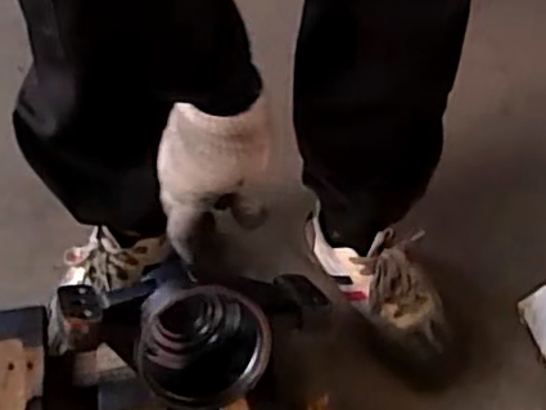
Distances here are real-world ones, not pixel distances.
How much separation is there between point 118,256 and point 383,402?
317 millimetres

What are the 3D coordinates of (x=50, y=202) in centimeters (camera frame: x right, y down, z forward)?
(-26.8, -0.3, 93.9)

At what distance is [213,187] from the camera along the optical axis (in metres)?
0.578

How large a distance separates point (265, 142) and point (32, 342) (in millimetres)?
329

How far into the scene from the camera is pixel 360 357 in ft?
2.737

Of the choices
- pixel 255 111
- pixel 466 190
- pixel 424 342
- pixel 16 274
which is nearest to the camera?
pixel 255 111

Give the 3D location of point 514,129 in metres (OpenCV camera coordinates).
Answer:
(0.332, -0.104, 1.066)

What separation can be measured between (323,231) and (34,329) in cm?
31.8

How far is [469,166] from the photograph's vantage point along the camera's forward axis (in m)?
1.057

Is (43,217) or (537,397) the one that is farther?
(43,217)

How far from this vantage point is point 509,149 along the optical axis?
1.055 meters

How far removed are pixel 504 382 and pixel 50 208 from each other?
0.557 meters

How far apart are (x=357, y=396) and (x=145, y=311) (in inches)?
11.29

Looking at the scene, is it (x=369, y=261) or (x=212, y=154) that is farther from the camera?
(x=369, y=261)

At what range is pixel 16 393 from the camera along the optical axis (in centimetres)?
69.4

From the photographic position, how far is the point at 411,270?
821 millimetres

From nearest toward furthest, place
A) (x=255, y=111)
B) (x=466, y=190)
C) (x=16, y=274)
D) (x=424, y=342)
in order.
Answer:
(x=255, y=111) < (x=424, y=342) < (x=16, y=274) < (x=466, y=190)

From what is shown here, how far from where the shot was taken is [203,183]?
577mm

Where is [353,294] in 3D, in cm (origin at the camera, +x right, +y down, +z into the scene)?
(8.6, 9.6, 82.3)

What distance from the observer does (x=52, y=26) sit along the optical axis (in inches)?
22.31

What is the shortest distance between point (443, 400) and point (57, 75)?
507 mm

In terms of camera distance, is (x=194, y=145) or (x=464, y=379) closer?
(x=194, y=145)

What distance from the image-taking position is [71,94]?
611mm
